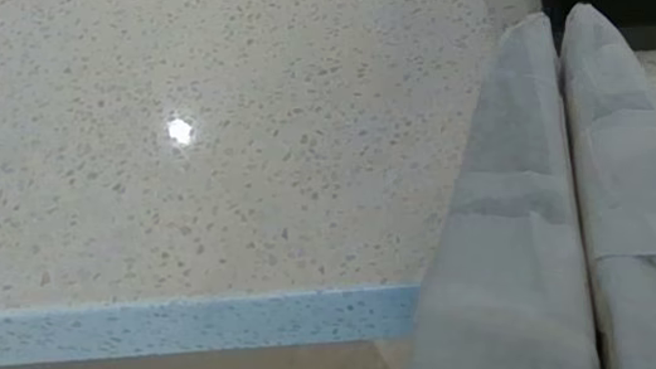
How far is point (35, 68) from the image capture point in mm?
414

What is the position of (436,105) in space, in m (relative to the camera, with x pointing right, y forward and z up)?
(0.048, 0.354, 0.034)

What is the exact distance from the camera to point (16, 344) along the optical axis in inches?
13.53

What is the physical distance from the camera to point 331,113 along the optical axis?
0.362 meters

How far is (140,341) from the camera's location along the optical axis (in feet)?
1.107

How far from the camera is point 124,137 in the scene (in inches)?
14.80

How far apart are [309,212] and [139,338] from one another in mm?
78

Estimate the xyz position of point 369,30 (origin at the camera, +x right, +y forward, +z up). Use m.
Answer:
(0.021, 0.389, 0.072)

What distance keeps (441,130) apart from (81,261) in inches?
5.83

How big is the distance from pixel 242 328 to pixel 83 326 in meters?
0.058

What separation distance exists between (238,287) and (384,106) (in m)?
0.098

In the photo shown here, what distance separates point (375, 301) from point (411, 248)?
23mm

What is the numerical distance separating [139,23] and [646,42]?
0.800ft

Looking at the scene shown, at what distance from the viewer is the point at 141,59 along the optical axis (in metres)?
0.405

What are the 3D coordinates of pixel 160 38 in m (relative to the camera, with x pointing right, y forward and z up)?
(-0.078, 0.411, 0.070)

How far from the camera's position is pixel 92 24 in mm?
426

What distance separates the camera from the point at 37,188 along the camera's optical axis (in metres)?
0.368

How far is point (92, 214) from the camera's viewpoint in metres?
0.352
